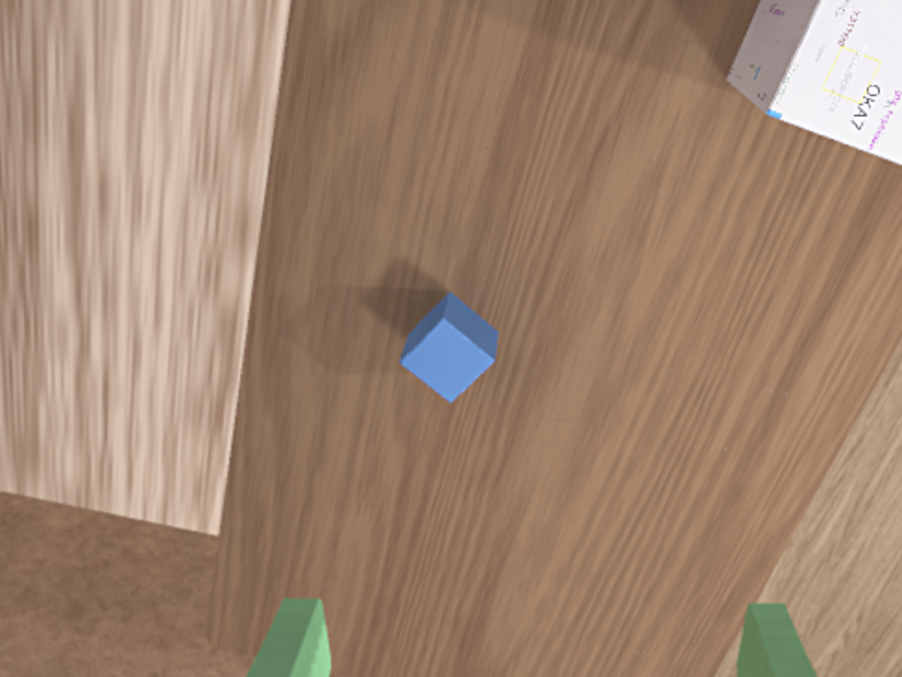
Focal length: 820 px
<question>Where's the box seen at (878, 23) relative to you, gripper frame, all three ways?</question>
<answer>12.1 cm right / 6.5 cm up / 22.1 cm forward.</answer>
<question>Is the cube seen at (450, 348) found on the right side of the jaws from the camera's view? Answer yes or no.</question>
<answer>No.</answer>
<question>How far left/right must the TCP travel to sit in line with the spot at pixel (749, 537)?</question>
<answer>12.8 cm right.</answer>
